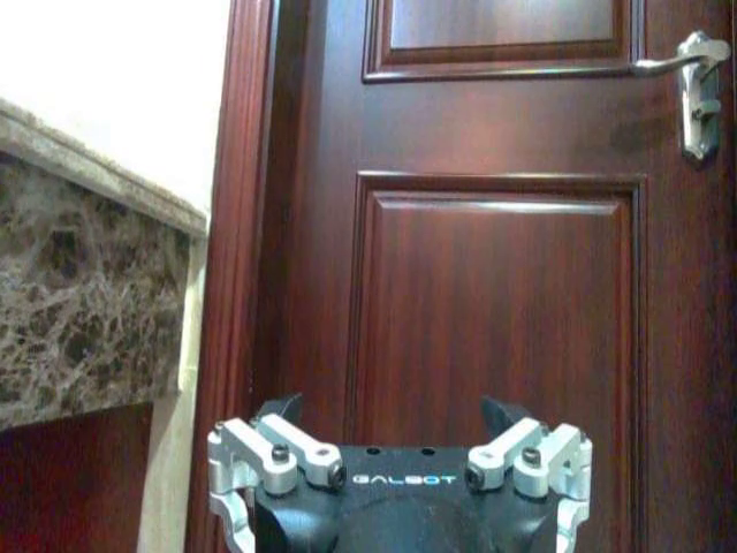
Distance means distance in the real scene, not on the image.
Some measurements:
I'd like to know the distance between the point at (198, 342) and the point at (161, 528).
=> 205 mm
What's the depth to the point at (234, 171)?
=> 558 mm
Please tell me the depth of the point at (161, 528) as seen from the camera.
=> 540 mm
Give me the direct distance from the point at (268, 362) to the point at (560, 67).
=> 575 mm
Give an estimate of the distance between the point at (234, 171) and the point at (179, 449).
=> 316 mm
From the camera, how far is the point at (179, 449)?
=> 545 mm
